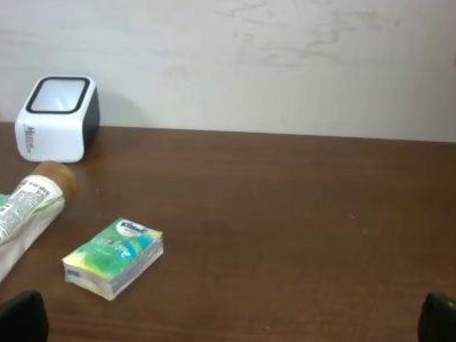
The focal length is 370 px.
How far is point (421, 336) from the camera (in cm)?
9.4
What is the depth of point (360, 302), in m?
0.315
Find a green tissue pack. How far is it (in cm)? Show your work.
Location: (103, 267)
Endpoints: (80, 286), (143, 227)
Size in the image = √((143 − 80)² + (286 − 227)²) = 86 px
True size ≈ 7.3 cm
Depth = focal length × true size ÷ size in the image = 370 × 7.3 ÷ 86 = 31.4 cm
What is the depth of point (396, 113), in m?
0.610
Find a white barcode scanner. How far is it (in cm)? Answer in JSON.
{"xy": [57, 121], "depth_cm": 48.8}
